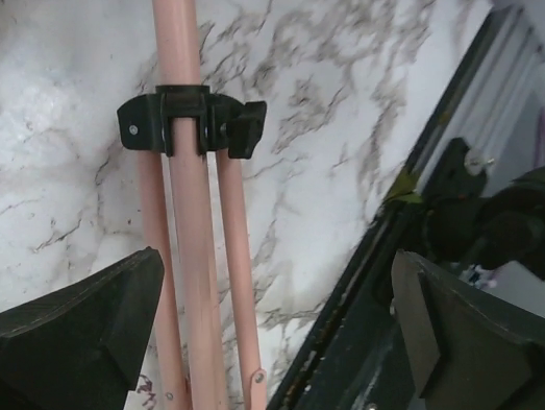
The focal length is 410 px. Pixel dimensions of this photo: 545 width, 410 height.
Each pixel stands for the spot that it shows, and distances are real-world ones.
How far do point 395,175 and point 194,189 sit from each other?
251 mm

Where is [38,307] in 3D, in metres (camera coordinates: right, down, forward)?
(-0.052, 0.023, 0.093)

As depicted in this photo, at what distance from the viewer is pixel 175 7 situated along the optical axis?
17.6 centimetres

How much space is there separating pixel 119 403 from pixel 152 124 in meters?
0.107

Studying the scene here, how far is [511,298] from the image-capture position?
0.473m

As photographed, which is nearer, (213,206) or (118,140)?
(118,140)

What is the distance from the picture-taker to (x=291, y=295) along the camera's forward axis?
1.056ft

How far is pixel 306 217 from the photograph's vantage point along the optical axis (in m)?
0.329

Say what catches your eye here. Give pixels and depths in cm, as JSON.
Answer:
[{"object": "legs", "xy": [193, 268], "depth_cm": 18.8}]

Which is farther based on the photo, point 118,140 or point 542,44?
point 542,44

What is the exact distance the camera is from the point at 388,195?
0.376 meters

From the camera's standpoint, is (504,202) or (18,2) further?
(504,202)

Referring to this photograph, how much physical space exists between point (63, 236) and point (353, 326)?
240mm

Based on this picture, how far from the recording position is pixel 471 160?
432 mm

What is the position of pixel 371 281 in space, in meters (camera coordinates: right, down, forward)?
(0.089, 0.068, 0.362)

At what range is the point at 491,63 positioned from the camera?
1.520 ft

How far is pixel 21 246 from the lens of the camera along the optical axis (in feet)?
0.760

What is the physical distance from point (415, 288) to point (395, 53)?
315 mm
